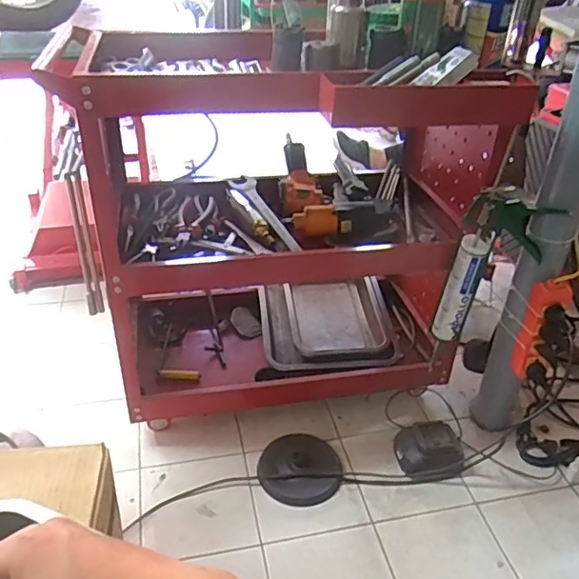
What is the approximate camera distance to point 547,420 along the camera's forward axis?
1152 millimetres

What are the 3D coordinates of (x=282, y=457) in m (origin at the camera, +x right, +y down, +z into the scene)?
(-0.013, 0.315, 1.059)

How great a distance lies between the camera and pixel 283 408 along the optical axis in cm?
120.2

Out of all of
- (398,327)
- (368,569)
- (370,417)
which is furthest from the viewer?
(398,327)

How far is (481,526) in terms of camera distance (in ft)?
3.204

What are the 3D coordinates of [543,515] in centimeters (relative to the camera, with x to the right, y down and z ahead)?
(44.9, 40.0, 100.0)

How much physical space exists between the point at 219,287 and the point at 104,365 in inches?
12.17

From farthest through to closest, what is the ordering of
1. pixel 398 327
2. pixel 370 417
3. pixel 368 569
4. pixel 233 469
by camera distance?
pixel 398 327 → pixel 370 417 → pixel 233 469 → pixel 368 569

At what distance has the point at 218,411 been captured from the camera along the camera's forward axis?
1.170 m

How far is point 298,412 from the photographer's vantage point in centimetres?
119.8

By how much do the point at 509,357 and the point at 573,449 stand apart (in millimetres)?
239

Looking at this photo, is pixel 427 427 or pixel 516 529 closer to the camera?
pixel 516 529

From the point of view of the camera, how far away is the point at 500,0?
77.3 cm

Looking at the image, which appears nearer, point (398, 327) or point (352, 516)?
point (352, 516)

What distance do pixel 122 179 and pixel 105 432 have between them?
0.501 meters

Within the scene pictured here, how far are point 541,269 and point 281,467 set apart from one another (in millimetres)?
580

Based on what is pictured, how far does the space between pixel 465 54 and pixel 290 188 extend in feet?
1.529

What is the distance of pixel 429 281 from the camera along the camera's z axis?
1.235 m

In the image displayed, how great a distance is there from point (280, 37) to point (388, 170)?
514mm

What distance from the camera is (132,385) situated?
3.394ft

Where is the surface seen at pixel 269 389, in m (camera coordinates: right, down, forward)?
(-0.041, 0.210, 1.179)

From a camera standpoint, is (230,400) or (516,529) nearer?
(516,529)

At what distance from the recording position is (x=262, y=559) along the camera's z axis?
923 millimetres
